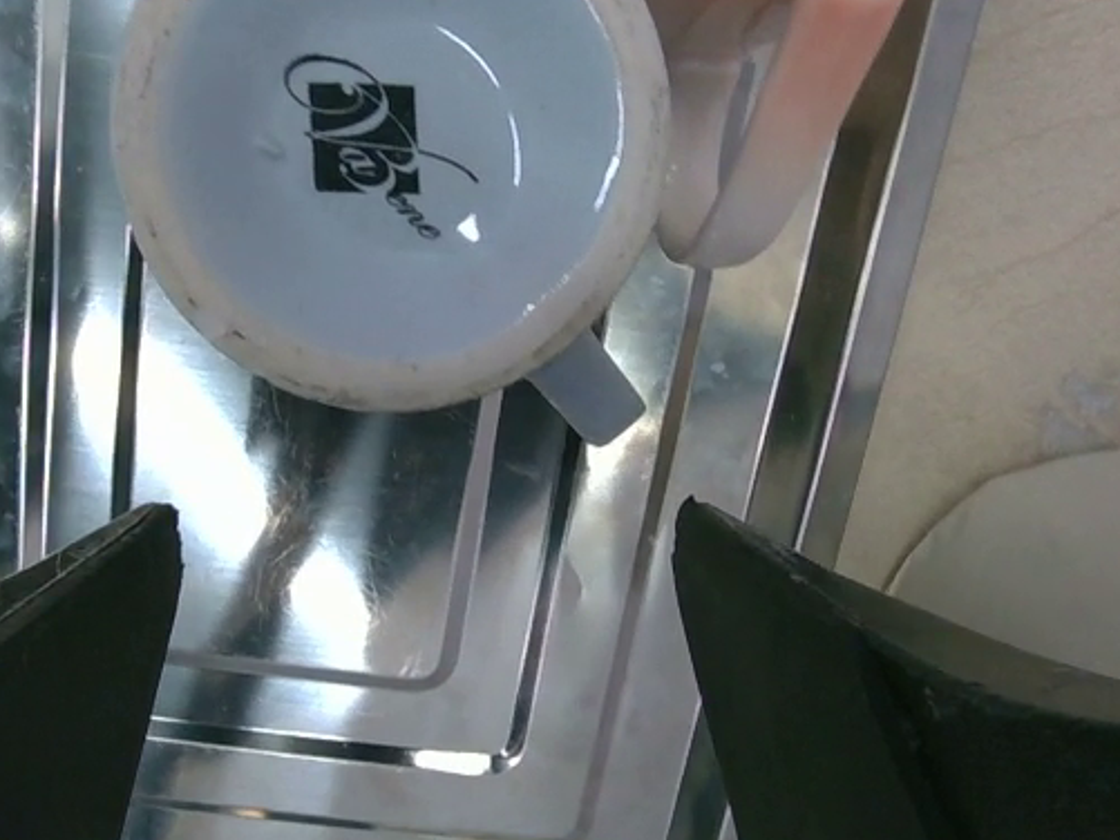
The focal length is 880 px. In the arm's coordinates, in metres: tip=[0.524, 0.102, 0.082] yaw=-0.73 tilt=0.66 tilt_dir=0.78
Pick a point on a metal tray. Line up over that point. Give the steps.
Metal tray: at (428, 713)
Going straight down, the gripper lands at: (415, 432)
Gap right in the image ~ 0.004 m
Gap up in the image ~ -0.076 m
Image right, in the arm's axes = (cos(yaw), sin(yaw)) = (cos(-0.73), sin(-0.73)) = (0.745, -0.667)
Image up, in the arm's axes = (-sin(yaw), cos(yaw)) = (0.667, 0.745)
Move = gap right * image right + gap up * image up = 0.004 * (0.745, -0.667) + (-0.076) * (0.667, 0.745) = (-0.048, -0.059) m
Target = tip + move = (0.524, 0.102) + (-0.048, -0.059) = (0.476, 0.043) m
Length of the move = sqrt((-0.048)**2 + (-0.059)**2) = 0.076 m
Lined up before moving (within 0.02 m)? 0.076 >= 0.02, so no
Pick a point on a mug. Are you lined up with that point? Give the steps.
Mug: at (394, 92)
Going straight down, the gripper lands at: (415, 432)
Gap right in the image ~ -0.004 m
Gap up in the image ~ 0.065 m
Image right, in the arm's axes = (cos(yaw), sin(yaw)) = (cos(-0.73), sin(-0.73)) = (0.745, -0.667)
Image up, in the arm's axes = (-sin(yaw), cos(yaw)) = (0.667, 0.745)
Move = gap right * image right + gap up * image up = -0.004 * (0.745, -0.667) + 0.065 * (0.667, 0.745) = (0.040, 0.051) m
Target = tip + move = (0.524, 0.102) + (0.040, 0.051) = (0.564, 0.153) m
Length of the move = sqrt(0.040**2 + 0.051**2) = 0.065 m
Lined up (within 0.02 m)? 0.065 >= 0.02, so no
